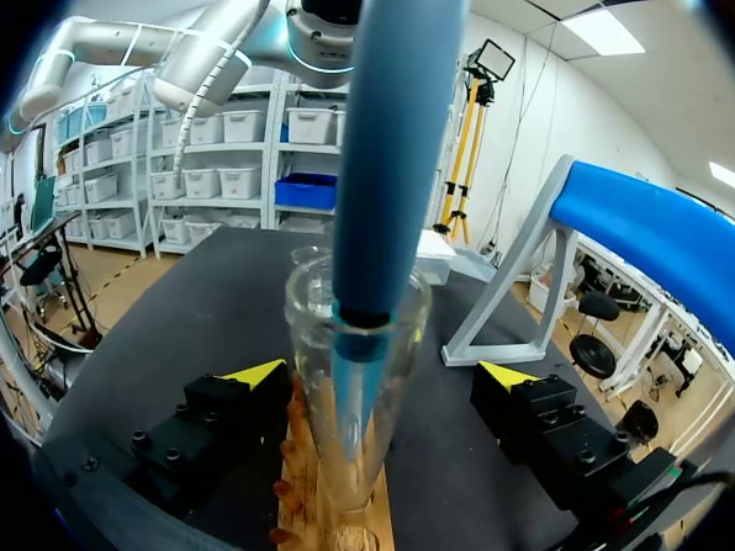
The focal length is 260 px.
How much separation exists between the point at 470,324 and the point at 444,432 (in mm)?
124

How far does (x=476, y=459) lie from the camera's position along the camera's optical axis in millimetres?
182

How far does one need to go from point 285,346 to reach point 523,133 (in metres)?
2.70

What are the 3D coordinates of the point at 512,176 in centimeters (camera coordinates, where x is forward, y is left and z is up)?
(212.4, -140.1, 96.7)

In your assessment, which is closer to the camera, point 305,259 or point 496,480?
point 496,480

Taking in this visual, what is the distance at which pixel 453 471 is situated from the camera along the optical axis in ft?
0.57

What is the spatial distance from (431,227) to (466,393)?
5.543 feet

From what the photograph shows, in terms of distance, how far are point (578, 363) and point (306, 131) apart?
2011 mm

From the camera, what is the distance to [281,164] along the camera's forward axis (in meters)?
1.76

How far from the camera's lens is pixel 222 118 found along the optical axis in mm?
1417

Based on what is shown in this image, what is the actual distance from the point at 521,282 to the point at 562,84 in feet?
7.60

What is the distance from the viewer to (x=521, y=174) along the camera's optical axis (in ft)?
6.92

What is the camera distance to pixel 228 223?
1.83 meters

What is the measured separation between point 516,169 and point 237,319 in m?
2.63

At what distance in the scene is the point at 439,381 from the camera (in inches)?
10.77

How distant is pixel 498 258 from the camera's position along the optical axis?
250.0cm

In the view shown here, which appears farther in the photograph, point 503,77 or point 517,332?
point 503,77

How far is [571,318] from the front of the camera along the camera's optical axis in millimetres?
1831

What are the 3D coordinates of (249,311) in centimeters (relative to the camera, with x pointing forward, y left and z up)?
(34.2, 16.8, -5.1)

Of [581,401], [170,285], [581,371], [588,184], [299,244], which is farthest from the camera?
[581,371]

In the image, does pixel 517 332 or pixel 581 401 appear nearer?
pixel 581 401

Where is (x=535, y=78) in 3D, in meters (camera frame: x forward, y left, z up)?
(1.598, -1.630, 1.969)

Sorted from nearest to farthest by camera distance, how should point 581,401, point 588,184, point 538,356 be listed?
1. point 588,184
2. point 581,401
3. point 538,356
